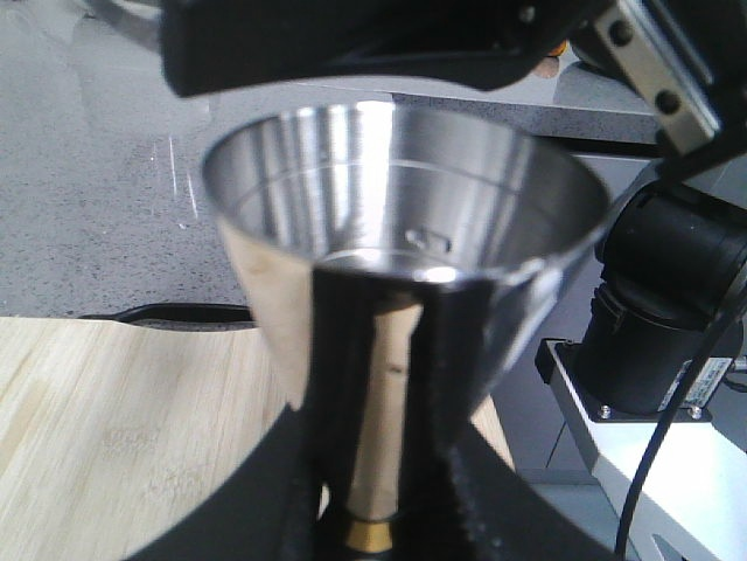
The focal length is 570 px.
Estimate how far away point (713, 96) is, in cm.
10.0
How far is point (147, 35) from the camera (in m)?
0.09
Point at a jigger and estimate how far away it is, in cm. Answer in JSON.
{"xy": [405, 242], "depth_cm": 12.7}
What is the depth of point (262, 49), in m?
0.08
